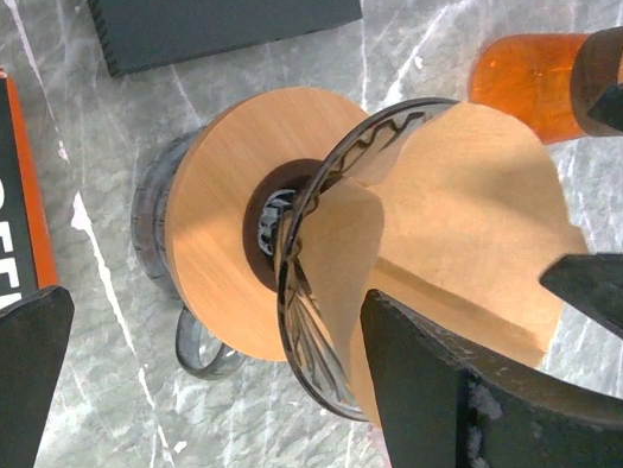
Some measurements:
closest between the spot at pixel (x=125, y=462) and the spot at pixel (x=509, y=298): The spot at pixel (x=509, y=298)
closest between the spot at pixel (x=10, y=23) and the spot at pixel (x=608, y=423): The spot at pixel (x=608, y=423)
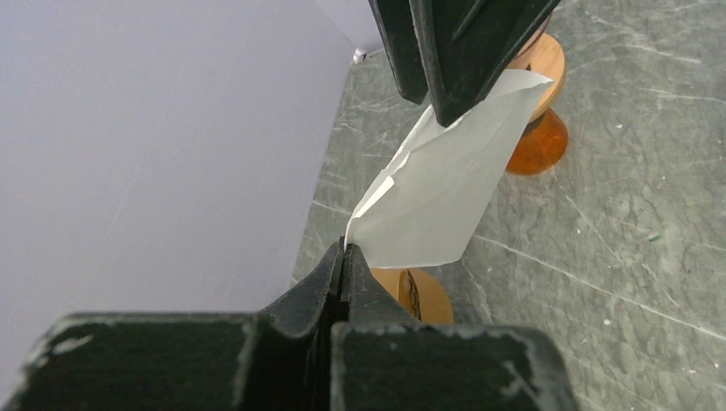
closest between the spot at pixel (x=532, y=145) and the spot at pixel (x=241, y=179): The spot at pixel (x=532, y=145)
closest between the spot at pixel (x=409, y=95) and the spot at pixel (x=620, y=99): The spot at pixel (x=409, y=95)
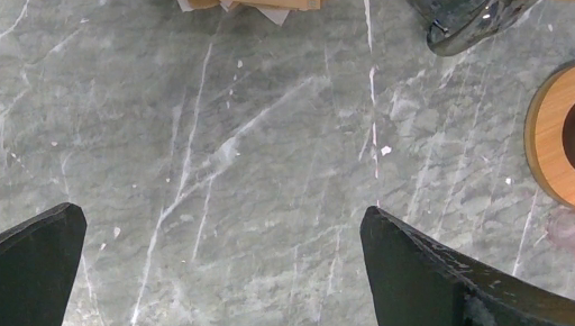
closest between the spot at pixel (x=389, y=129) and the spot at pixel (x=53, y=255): The spot at pixel (x=53, y=255)
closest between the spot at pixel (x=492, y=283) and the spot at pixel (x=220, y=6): The spot at pixel (x=492, y=283)
